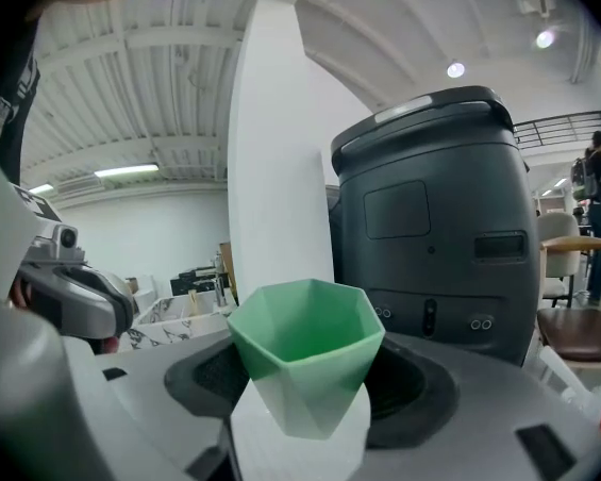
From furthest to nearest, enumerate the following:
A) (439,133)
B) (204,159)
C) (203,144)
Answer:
(204,159)
(203,144)
(439,133)

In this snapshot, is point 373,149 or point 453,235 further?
point 373,149

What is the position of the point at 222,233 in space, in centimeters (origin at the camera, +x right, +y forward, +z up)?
(-171.0, 337.9, 16.2)

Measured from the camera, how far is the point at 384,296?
1.178ft

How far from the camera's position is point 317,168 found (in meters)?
0.430

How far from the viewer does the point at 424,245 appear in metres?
0.288

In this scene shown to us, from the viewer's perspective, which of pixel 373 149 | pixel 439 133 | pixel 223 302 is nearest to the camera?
pixel 439 133

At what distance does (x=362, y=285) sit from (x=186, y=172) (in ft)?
12.911

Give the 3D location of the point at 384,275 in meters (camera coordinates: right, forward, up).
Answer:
(0.206, 0.360, -0.084)

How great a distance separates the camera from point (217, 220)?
131.88 inches

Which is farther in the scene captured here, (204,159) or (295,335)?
(204,159)

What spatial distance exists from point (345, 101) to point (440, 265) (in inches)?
105.84

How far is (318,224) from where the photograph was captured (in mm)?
419

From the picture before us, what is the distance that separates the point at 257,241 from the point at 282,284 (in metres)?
0.254

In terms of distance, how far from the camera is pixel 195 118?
1.739 m

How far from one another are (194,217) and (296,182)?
359.7cm

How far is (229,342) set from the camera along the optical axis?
0.064 meters

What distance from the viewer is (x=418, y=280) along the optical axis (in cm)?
29.7

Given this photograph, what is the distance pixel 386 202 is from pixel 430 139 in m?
0.177

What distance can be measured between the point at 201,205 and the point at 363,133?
375.0cm

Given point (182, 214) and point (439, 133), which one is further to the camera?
point (182, 214)

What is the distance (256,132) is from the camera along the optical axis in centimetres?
34.6

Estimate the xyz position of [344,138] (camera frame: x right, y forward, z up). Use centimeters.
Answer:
(10.8, 36.6, 26.0)
